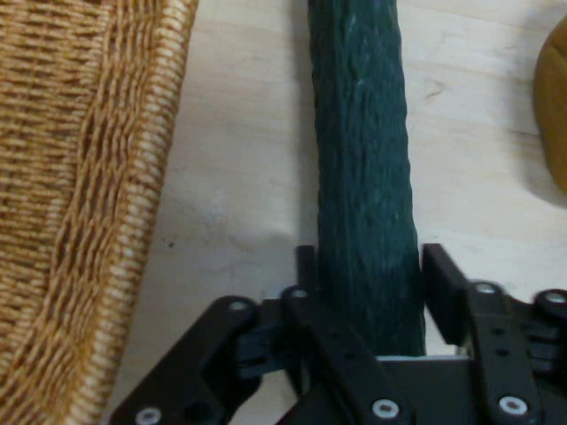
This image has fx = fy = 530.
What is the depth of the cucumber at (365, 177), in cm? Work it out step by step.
True span ≈ 3.3 cm
Opposite edges: (319, 180), (410, 175)
Apparent span = √((410 − 319)² + (180 − 175)²) = 91 px
Distance from the camera = focal length × true span / apparent span = 530 × 3.3 / 91 = 19.2 cm
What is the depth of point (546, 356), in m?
0.138
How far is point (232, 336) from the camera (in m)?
0.132
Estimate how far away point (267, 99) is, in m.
0.232
